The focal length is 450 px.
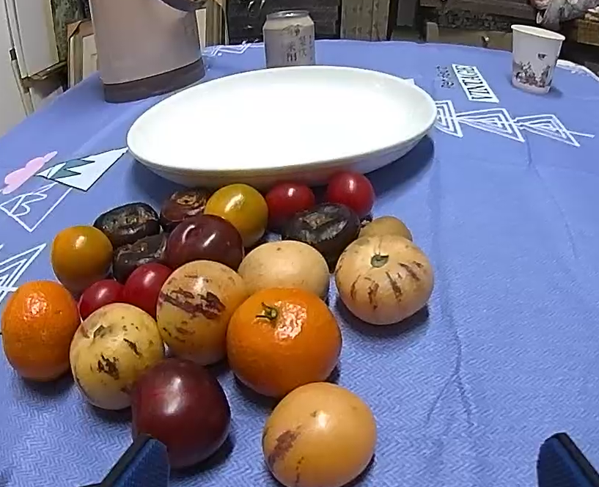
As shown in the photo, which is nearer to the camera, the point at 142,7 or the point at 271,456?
the point at 271,456

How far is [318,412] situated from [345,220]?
0.416 ft

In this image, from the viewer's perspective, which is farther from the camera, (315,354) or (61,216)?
(61,216)

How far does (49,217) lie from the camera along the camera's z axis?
0.34m

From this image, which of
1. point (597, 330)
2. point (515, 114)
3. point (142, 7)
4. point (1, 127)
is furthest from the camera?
point (1, 127)

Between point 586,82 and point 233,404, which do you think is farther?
point 586,82

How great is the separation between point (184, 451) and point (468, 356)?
0.13 metres

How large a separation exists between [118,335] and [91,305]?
56 mm

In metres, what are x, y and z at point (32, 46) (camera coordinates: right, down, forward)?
(-1.020, -0.780, 1.378)

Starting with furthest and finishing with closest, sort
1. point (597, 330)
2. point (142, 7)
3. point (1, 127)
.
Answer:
point (1, 127) → point (142, 7) → point (597, 330)

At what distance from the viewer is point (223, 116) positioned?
17.26 inches

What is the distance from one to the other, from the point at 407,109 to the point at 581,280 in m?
0.23

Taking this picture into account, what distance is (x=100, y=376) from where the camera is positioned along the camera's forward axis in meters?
0.16

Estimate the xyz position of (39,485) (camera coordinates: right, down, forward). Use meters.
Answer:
(-0.113, 0.095, 0.146)

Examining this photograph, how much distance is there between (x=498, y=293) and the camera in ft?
0.72

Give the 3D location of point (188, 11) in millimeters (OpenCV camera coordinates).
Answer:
(-162, -332, 568)

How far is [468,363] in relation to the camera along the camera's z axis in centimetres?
18.2

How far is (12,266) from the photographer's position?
284 millimetres

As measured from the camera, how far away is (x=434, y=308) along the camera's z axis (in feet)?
0.70

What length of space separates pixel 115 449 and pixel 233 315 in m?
0.08

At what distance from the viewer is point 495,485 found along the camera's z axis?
0.436 feet

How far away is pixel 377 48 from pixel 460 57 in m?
0.14

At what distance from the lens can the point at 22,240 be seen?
1.028 feet
